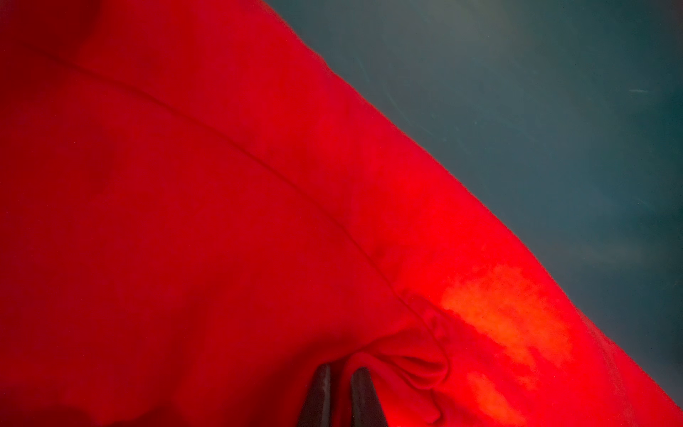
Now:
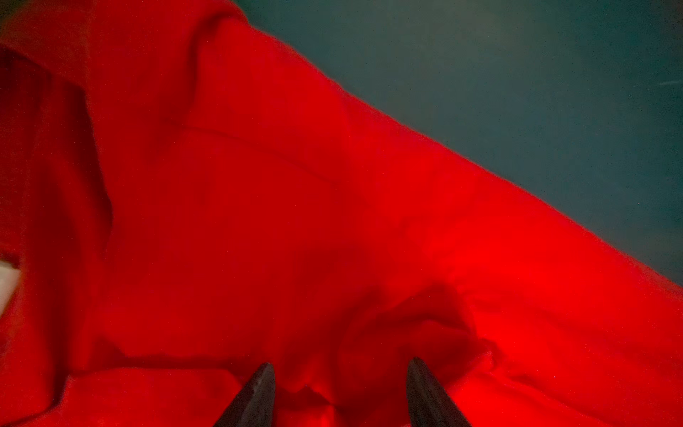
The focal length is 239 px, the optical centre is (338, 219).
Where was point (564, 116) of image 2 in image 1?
[554, 110]
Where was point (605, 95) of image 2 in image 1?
[590, 95]
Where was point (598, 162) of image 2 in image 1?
[581, 162]
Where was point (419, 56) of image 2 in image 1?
[415, 15]
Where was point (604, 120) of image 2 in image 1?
[587, 120]
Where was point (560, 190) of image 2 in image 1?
[547, 187]
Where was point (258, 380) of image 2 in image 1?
on the gripper
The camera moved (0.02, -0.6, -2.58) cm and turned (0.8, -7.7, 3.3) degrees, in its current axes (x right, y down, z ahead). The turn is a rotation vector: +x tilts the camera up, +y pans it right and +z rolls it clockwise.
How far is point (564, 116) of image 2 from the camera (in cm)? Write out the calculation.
In image 1: (554, 110)
Lens distortion: small
With the camera's turn undone = (554, 110) rotated by (-0.8, 7.7, -3.3) degrees = (611, 84)
Disparity in x = 611 - 564 = 47 px
Pixels from centre = 611 - 338 = 273 px
Depth = (focal length × move right - pixels from centre × move ahead) / disparity = (239 × 0.02 - 273 × (-2.58)) / 47 = (4.78 - (-704.34)) / 47 = 709.12 / 47 = 15.1 cm
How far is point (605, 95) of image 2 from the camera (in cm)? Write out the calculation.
In image 1: (590, 95)
Lens distortion: small, but non-square pixels can throw off triangulation
Estimated depth ≈ 15.8 cm
